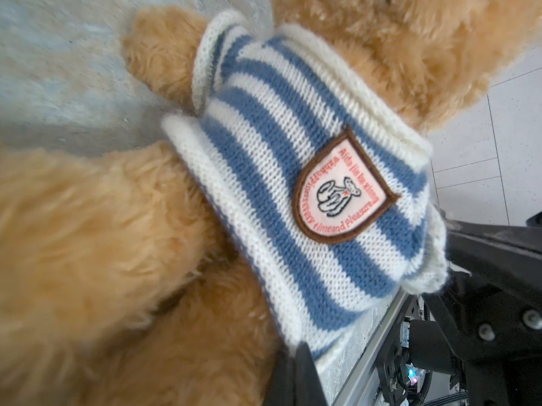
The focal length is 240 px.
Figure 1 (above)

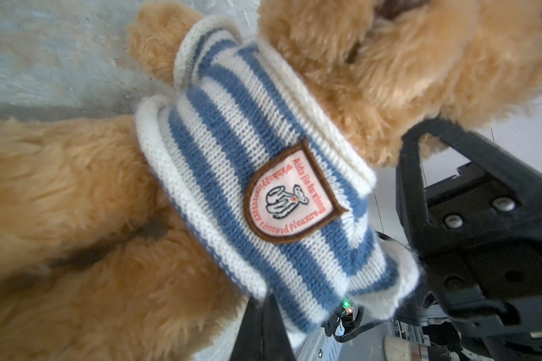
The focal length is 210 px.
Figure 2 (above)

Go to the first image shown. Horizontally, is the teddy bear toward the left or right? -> Left
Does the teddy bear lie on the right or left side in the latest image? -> Left
